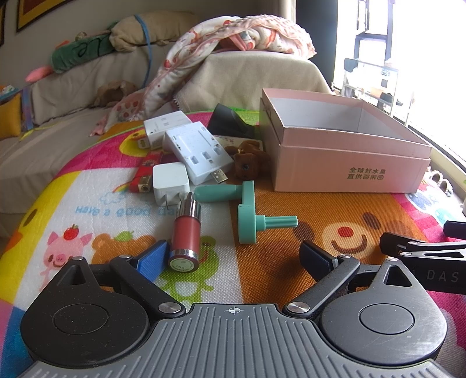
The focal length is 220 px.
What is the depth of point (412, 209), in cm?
19.0
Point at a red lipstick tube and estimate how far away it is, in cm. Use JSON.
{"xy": [186, 232], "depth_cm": 15.0}
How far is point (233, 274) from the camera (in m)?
0.144
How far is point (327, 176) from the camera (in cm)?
20.3
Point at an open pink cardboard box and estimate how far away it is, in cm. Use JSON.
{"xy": [349, 168], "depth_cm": 19.8}
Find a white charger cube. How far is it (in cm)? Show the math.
Position in the image: (170, 183)
Edge pixels: (152, 187), (189, 181)
Span in the image = sqrt((189 - 152)^2 + (187 - 181)^2) = 37 px
Actual span ≈ 3.4 cm
Depth = focal length * actual span / span in the image = 220 * 3.4 / 37 = 20.2 cm
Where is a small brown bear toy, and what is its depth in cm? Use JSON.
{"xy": [250, 162], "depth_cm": 21.6}
